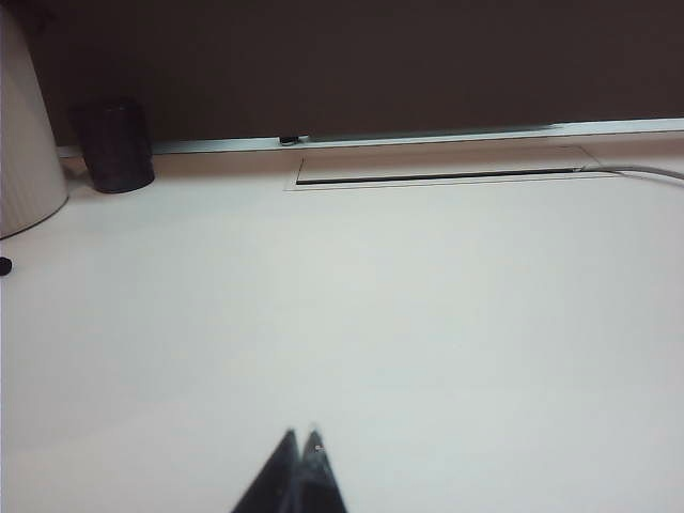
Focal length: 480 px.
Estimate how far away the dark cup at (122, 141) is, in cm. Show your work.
Actual size ≈ 7.7 cm
Edge pixels: (83, 156), (148, 133)
Size in the image = sqrt((148 - 83)^2 + (156 - 133)^2) = 69 px
Distance = focal length * actual size / size in the image = 480 * 7.7 / 69 = 53.6 cm
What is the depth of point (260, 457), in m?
0.245
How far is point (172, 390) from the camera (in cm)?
28.8
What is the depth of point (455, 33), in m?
0.566
